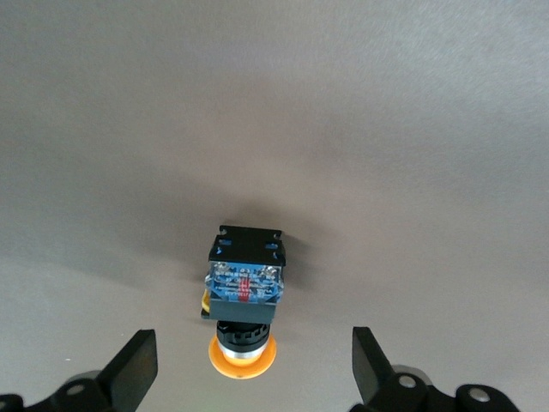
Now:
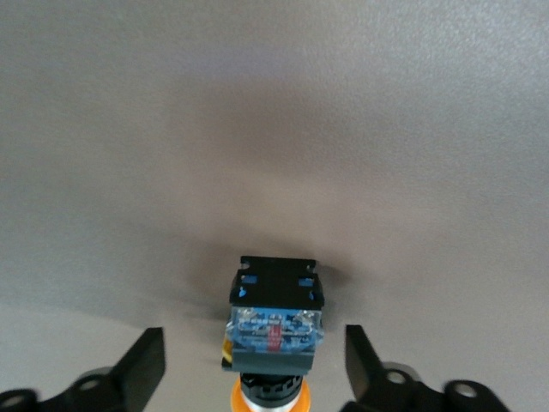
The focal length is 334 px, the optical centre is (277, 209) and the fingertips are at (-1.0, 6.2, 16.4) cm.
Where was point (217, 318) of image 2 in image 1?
[199, 280]
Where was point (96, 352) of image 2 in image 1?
[94, 308]
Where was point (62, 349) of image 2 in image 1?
[64, 305]
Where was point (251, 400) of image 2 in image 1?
[225, 346]
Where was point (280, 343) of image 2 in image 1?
[248, 294]
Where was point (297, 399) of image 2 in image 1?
[264, 347]
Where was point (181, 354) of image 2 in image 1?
[167, 313]
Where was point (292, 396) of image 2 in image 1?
[259, 343]
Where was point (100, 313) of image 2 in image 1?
[98, 272]
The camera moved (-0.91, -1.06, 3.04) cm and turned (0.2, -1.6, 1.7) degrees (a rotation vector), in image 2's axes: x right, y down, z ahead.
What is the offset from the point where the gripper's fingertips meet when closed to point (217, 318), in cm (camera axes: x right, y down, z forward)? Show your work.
Match in image 1: (199, 280)
Lens distortion: small
Corrected for the turn = (199, 280) rotated by (-0.2, 1.6, -1.7) degrees = (211, 283)
Disparity in y = 283 − 318 = -35 px
Pixels from centre = 283 − 209 = 74 px
Depth = (focal length × move down − pixels from centre × move ahead) ÷ disparity = (334 × (-1.06) − 74 × 3.04) ÷ (-35) = (-354.04 − 224.96) ÷ (-35) = -579 ÷ (-35) = 16.5 cm
Right of the camera = (x − centre x) × depth ÷ focal length = (217 − 277) × 16.5 ÷ 334 = -3.0 cm
Down from the camera = (y − centre y) × depth ÷ focal length = (318 − 209) × 16.5 ÷ 334 = 5.4 cm
From the fingertips = (right, down, depth) − fingertips = (-3.0, 5.4, 16.5) − (-1.0, 6.2, 16.4) = (-2.0, -0.8, 0.1) cm
Between the fingers? yes
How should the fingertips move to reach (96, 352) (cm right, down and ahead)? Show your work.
Match in image 1: (94, 308)
Lens distortion: small
Corrected for the turn = (94, 308) rotated by (-0.2, 1.6, -1.7) degrees = (109, 313)
Disparity in y = 313 − 352 = -39 px
Pixels from centre = 313 − 209 = 104 px
Depth = (focal length × move down − pixels from centre × move ahead) ÷ disparity = (334 × (-1.06) − 104 × 3.04) ÷ (-39) = (-354.04 − 316.16) ÷ (-39) = -670.2 ÷ (-39) = 17.2 cm
Right of the camera = (x − centre x) × depth ÷ focal length = (96 − 277) × 17.2 ÷ 334 = -9.3 cm
Down from the camera = (y − centre y) × depth ÷ focal length = (352 − 209) × 17.2 ÷ 334 = 7.4 cm
From the fingertips = (right, down, depth) − fingertips = (-9.3, 7.4, 17.2) − (-1.0, 6.2, 16.4) = (-8.3, 1.2, 0.8) cm
Between the fingers? no
